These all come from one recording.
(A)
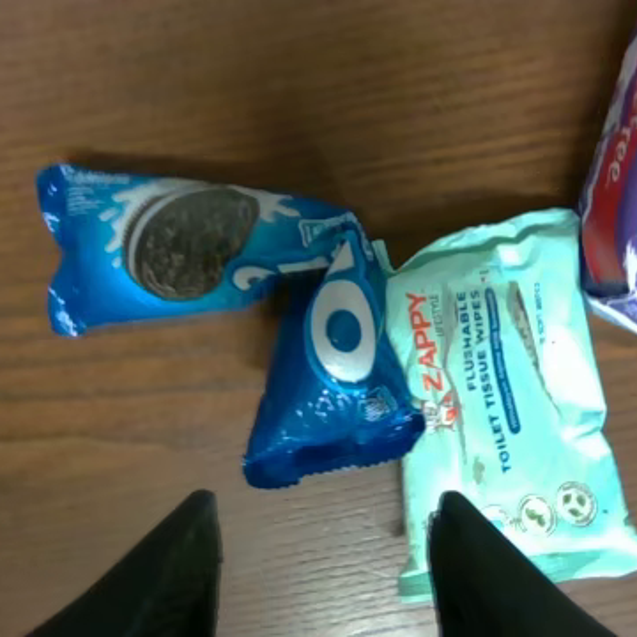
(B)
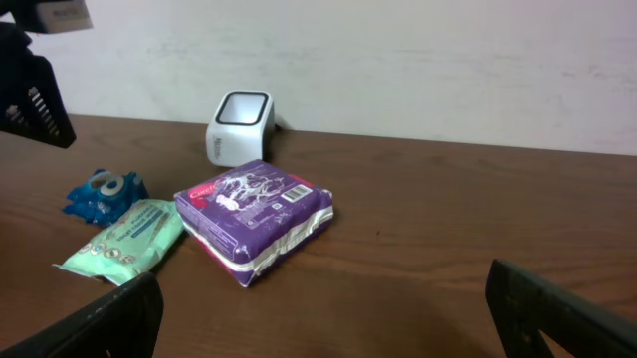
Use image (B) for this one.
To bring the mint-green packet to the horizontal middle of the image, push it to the right.
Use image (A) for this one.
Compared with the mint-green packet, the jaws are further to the left in the image.
